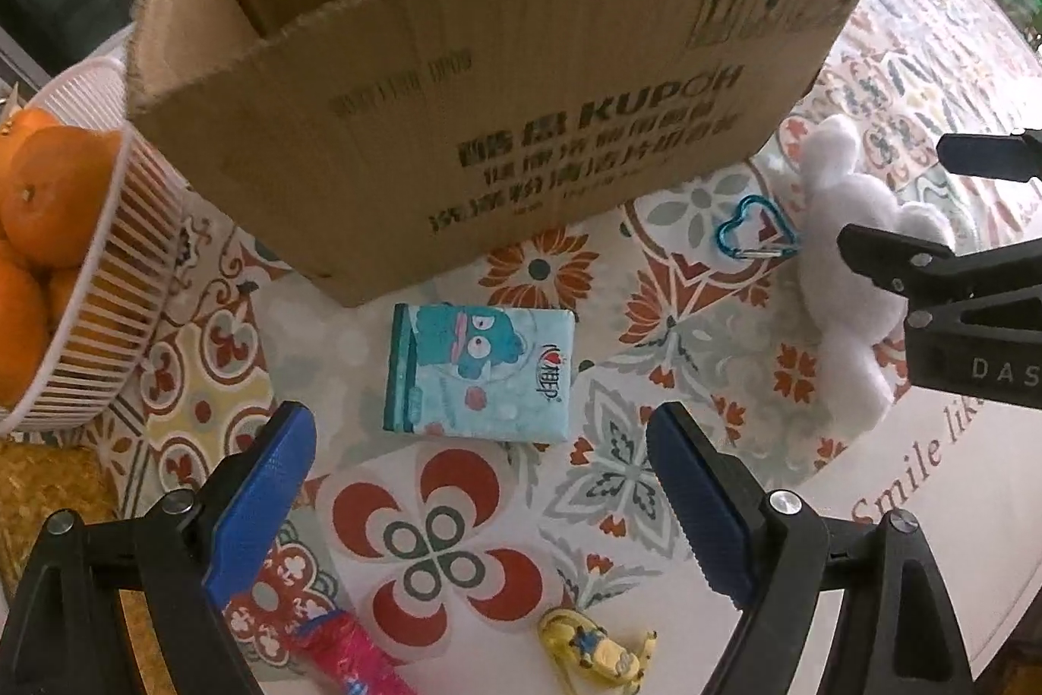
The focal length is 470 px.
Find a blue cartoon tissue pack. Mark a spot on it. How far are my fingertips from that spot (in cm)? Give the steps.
Where the fingertips would meet: at (479, 403), depth: about 13.1 cm
Blue cartoon tissue pack: at (479, 374), depth: about 17.1 cm
Ahead = object depth - fingertip depth = 17.1 - 13.1 = 4.0 cm
Right of the fingertips: about 0.0 cm
Down from the fingertips: about -0.1 cm
Straight-line distance = sqrt(ahead^2 + right^2 + down^2) = sqrt(4.0^2 + 0.0^2 + (-0.1)^2) = 4.0 cm
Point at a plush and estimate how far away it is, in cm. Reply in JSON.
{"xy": [847, 304], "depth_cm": 15.1}
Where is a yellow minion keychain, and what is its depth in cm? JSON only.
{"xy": [601, 655], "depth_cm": 13.5}
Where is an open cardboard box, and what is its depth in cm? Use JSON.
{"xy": [487, 85], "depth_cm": 10.5}
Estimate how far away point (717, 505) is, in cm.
7.3
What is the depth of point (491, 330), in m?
0.176
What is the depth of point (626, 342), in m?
0.197
